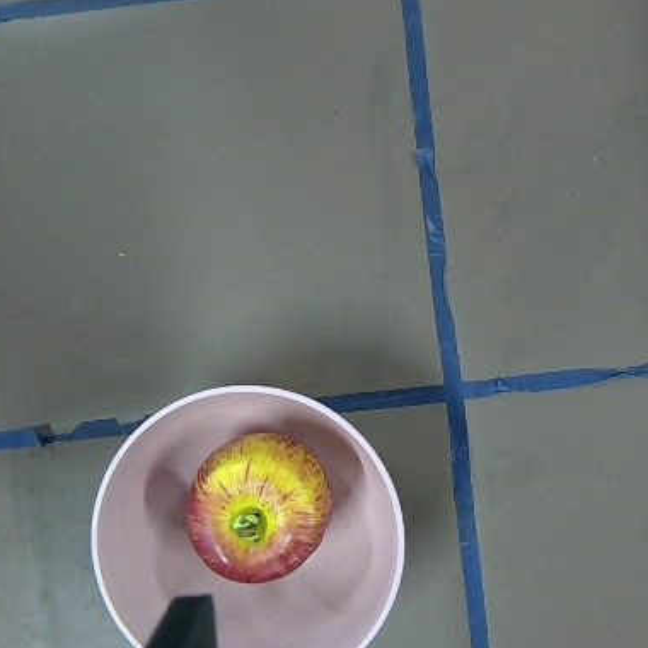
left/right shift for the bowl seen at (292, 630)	2.6 inches to the left
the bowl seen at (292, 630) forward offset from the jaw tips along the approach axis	9.8 inches
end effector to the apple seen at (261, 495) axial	8.4 inches
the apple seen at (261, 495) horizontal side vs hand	left
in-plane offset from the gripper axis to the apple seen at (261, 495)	3.0 inches to the left, 1.7 inches down
